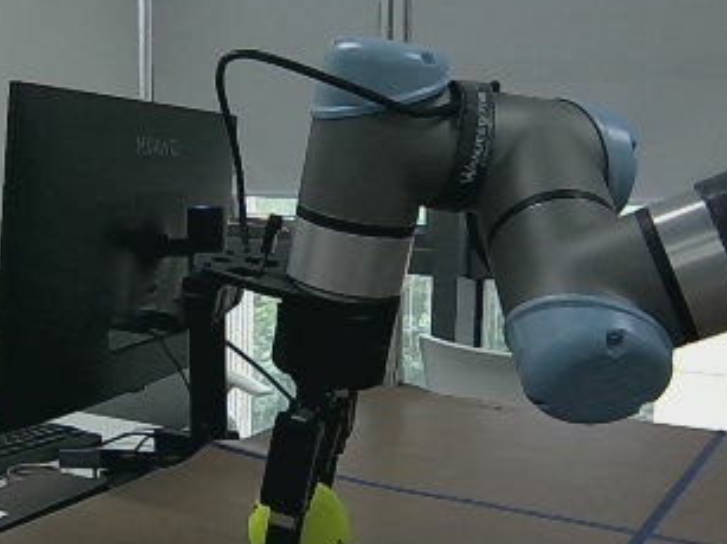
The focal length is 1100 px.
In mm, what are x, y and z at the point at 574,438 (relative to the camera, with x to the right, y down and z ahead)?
(211, 170, 1156)

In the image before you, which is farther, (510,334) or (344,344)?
(344,344)

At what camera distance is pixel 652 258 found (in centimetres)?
55.3

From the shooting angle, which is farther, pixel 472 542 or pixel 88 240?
pixel 88 240

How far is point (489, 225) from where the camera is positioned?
0.622m

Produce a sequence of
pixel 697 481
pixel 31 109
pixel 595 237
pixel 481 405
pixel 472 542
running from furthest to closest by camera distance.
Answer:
pixel 481 405 > pixel 697 481 > pixel 31 109 > pixel 472 542 > pixel 595 237

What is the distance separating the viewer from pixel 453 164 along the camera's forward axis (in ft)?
2.035

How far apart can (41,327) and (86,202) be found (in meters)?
0.136

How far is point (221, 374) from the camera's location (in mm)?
1172

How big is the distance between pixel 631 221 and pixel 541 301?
2.37 inches

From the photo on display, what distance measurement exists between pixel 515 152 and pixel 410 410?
0.665 m

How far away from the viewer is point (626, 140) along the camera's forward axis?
650 mm

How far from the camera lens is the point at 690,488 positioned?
0.996 metres

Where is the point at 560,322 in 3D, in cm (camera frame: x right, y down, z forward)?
(9.4, 2.5, 54.9)

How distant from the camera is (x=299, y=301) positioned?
648 millimetres

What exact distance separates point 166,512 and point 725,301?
19.08 inches

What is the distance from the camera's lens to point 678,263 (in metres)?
0.547

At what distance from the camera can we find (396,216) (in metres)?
0.628

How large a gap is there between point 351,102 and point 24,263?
46.1cm

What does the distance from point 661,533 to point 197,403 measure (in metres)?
0.499

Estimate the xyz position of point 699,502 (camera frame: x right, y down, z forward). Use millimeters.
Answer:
(276, 192, 958)

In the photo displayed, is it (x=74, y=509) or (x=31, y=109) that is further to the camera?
(x=31, y=109)

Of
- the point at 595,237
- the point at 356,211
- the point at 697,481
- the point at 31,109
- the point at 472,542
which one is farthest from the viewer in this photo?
the point at 697,481
